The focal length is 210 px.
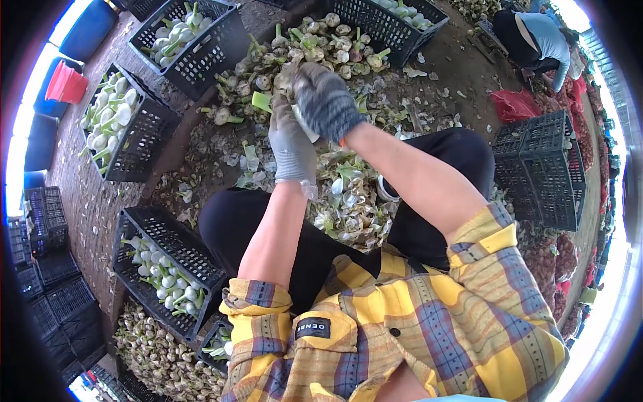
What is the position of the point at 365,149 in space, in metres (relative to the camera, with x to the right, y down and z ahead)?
(0.049, -0.057, 0.233)

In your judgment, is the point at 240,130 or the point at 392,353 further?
the point at 240,130

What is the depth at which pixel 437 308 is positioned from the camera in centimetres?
17.6

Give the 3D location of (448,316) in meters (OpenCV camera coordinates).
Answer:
(0.128, 0.120, 0.155)

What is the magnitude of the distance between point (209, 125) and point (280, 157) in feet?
2.08

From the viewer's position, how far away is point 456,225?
225mm

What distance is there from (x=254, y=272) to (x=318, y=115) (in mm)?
215

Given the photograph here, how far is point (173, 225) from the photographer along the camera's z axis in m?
0.65

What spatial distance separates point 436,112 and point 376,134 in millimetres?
713

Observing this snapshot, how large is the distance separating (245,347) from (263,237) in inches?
5.79

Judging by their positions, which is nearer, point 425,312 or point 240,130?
point 425,312

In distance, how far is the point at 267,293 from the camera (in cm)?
24.1

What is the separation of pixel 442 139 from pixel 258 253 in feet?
1.07

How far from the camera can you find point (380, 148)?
22.4 cm

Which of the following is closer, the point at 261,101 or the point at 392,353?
the point at 392,353

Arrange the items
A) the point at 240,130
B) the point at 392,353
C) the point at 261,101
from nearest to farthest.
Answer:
the point at 392,353 → the point at 261,101 → the point at 240,130

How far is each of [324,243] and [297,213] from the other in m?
0.12

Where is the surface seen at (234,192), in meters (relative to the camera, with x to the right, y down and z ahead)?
(-0.139, -0.011, 0.304)

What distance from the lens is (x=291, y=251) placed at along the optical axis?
290 millimetres

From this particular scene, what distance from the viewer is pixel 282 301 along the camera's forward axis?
255 millimetres

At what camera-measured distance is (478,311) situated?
0.14 m

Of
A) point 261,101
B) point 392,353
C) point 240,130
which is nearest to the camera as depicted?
point 392,353

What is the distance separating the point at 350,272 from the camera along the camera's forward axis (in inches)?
14.39
